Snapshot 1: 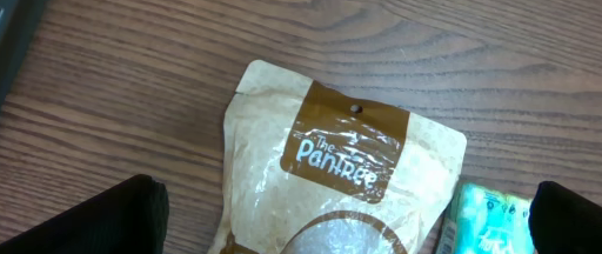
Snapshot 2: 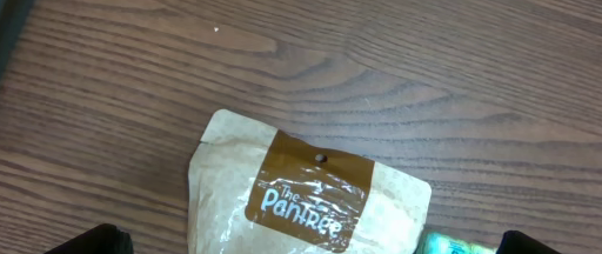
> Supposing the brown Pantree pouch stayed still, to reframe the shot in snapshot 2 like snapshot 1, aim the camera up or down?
Down.
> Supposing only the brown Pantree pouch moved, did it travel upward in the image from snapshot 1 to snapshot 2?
No.
